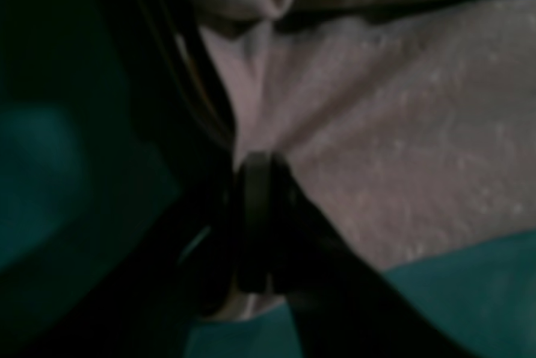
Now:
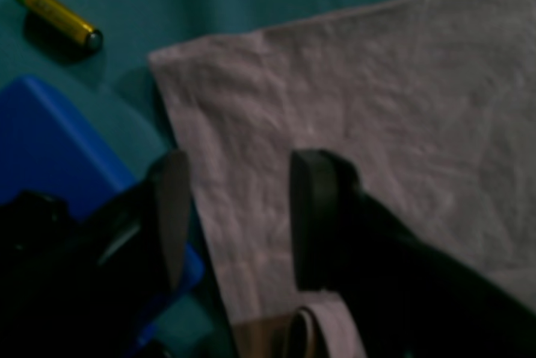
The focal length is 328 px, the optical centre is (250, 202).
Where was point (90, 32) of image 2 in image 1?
out of view
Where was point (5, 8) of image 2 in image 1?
out of view
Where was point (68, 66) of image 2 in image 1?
out of view
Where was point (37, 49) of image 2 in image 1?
out of view
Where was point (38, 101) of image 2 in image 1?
out of view
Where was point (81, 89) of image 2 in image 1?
out of view
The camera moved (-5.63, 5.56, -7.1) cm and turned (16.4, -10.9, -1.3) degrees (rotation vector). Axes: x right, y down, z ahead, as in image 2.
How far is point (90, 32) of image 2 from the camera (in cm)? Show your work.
Same point in image 1: out of view, so can't triangulate
Depth by eye: about 17.5 cm
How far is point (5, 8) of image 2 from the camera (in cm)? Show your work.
Same point in image 1: out of view, so can't triangulate
Depth by eye: about 19.1 cm
